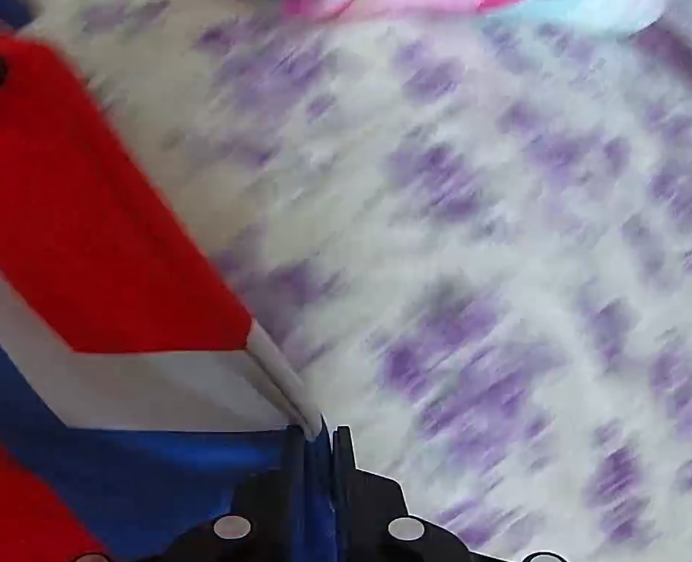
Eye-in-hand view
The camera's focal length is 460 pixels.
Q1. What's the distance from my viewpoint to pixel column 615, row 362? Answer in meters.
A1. 0.191

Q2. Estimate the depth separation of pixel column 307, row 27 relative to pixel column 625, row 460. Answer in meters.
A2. 0.033

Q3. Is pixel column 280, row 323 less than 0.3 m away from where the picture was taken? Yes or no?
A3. Yes

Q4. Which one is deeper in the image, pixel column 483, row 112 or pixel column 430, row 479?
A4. pixel column 483, row 112

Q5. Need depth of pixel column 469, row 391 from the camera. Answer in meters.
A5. 0.158

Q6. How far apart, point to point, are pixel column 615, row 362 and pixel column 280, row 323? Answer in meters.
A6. 0.160

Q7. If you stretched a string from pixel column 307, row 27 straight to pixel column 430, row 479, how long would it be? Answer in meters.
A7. 0.206

